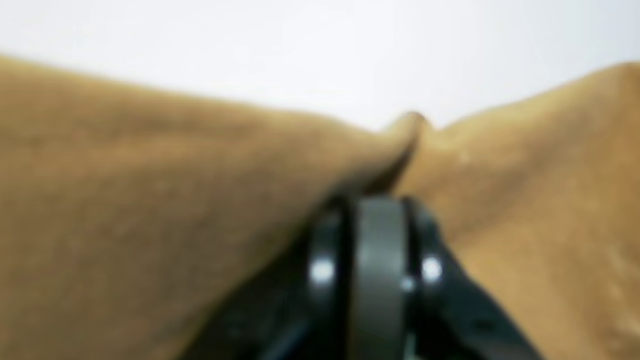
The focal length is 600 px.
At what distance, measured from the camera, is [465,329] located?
3.23 inches

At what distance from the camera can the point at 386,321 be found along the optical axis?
9.3 centimetres

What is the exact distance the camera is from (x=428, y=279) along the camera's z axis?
0.309ft

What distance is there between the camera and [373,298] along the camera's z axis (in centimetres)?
9.3

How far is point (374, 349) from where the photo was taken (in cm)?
9.3
